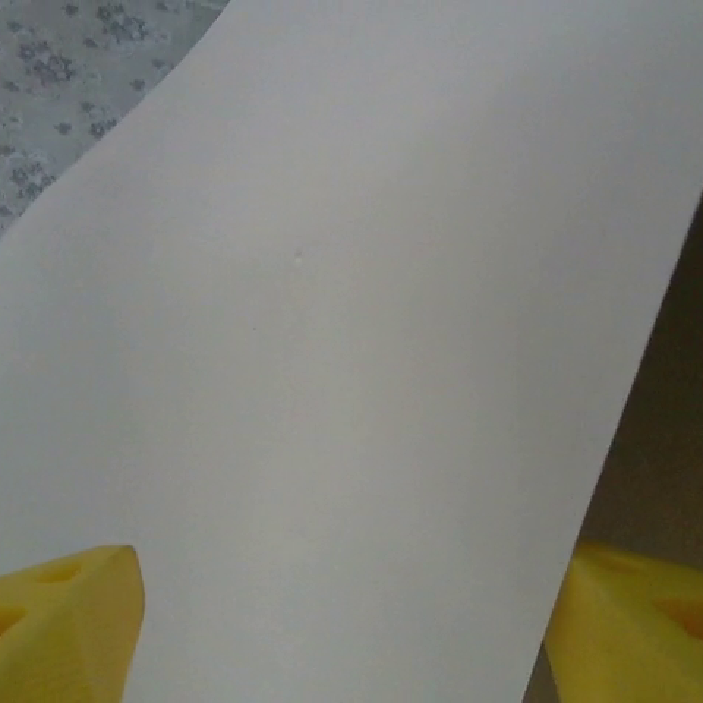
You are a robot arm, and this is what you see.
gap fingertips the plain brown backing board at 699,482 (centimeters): 9
